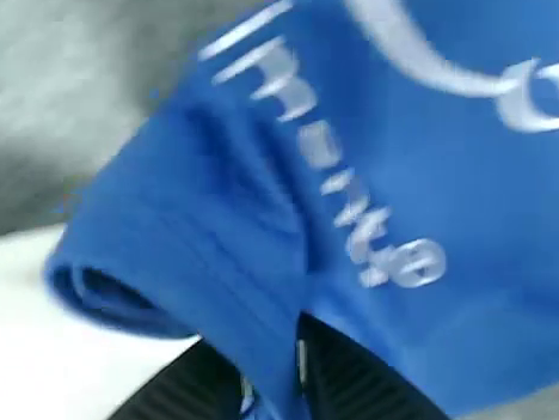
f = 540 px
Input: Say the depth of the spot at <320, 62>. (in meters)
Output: The camera is 0.127 meters from the spot at <320, 62>.
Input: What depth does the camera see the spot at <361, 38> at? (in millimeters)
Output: About 125 millimeters.
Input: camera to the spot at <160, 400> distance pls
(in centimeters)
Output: The camera is 9.7 centimeters from the spot at <160, 400>.
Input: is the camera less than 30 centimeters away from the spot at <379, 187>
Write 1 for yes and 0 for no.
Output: 1
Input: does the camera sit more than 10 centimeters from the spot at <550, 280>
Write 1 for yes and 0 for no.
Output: 1
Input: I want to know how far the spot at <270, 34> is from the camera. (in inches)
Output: That's 5.0 inches.
